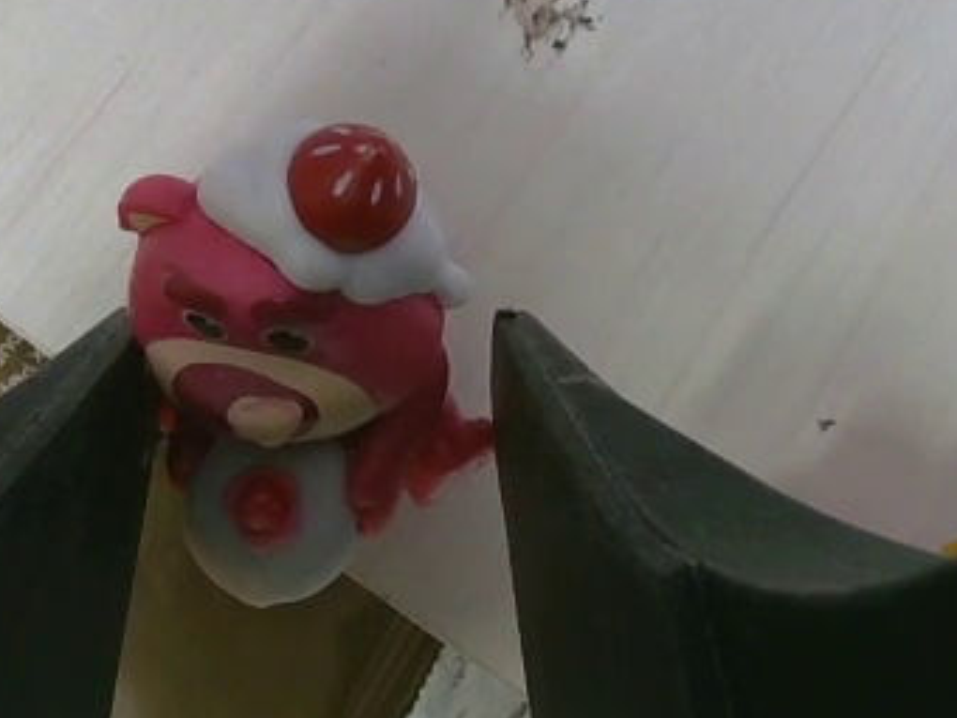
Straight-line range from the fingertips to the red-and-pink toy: 1.2 in.
